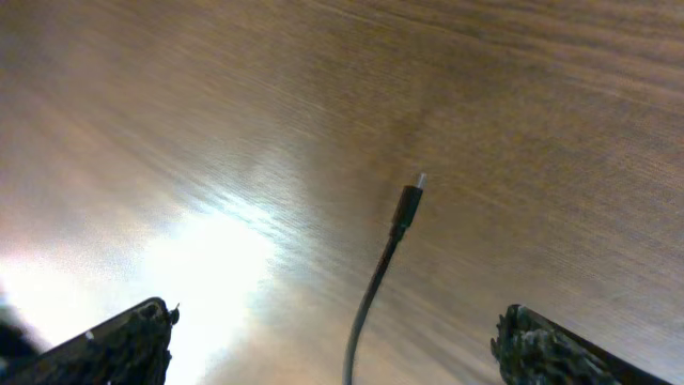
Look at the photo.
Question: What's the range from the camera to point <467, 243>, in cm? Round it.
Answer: 18 cm, roughly.

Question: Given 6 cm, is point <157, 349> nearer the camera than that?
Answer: nope

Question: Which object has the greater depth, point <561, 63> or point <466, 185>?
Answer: Farther: point <466, 185>

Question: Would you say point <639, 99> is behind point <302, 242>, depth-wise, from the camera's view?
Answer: nope

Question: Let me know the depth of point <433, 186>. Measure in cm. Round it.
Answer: The depth is 19 cm.

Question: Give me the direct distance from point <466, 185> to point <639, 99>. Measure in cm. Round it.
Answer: Around 8 cm.

